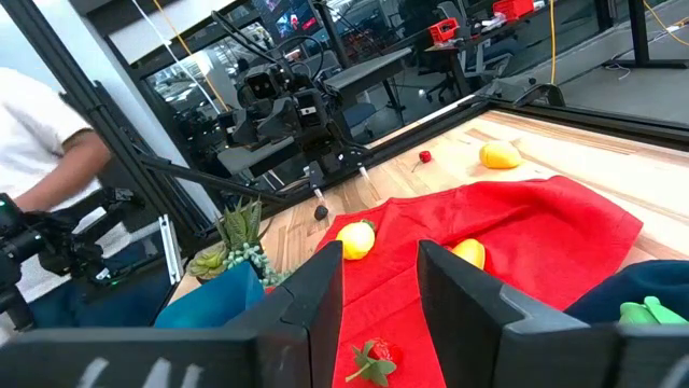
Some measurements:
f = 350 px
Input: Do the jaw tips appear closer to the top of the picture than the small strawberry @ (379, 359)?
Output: Yes.
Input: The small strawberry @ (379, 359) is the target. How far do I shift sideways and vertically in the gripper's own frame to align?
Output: Right: 1.2 centimetres, then down: 17.0 centimetres.
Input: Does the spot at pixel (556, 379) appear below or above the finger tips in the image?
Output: Below.
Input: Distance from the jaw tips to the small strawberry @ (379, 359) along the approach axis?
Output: 12.3 centimetres.
